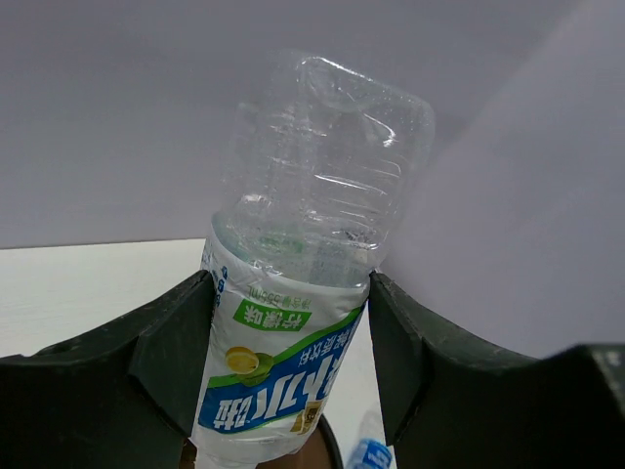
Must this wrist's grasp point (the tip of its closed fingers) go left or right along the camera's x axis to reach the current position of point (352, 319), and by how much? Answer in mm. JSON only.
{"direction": "right", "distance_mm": 22}

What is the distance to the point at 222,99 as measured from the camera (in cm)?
51.9

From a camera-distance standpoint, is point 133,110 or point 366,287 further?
point 133,110

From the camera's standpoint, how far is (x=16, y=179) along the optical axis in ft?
1.61

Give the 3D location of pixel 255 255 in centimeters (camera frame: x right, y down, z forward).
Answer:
(-1.7, 0.6, 12.9)

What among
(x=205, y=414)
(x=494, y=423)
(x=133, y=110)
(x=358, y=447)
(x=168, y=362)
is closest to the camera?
(x=494, y=423)

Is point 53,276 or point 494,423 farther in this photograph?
point 53,276

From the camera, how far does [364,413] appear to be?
69.2 cm

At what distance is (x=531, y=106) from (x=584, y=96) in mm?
83

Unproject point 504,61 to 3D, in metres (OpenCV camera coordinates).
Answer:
(0.361, -0.321, 0.687)

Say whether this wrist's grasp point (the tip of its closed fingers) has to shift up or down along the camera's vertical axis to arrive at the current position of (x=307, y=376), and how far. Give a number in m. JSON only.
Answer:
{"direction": "down", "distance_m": 0.033}

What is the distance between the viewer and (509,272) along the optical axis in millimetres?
754

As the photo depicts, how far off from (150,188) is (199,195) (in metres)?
0.09

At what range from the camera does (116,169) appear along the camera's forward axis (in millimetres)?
542

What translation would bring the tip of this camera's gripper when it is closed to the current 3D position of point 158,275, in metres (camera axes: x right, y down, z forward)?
(-0.251, 0.048, 0.520)

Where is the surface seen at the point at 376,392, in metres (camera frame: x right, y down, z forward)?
(0.137, 0.295, 0.732)

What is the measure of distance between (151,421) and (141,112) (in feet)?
1.58

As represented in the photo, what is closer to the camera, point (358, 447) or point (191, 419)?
point (191, 419)

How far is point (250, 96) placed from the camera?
0.53 m

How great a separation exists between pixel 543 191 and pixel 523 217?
2.31 inches

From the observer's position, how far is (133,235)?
0.67 m

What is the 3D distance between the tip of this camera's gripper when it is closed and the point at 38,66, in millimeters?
418

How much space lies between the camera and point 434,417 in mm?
73

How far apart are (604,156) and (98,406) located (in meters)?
0.79

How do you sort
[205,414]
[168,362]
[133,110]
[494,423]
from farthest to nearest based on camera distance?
[133,110] > [205,414] > [168,362] > [494,423]

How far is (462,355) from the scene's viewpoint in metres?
0.07

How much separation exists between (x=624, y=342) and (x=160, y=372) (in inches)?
30.50
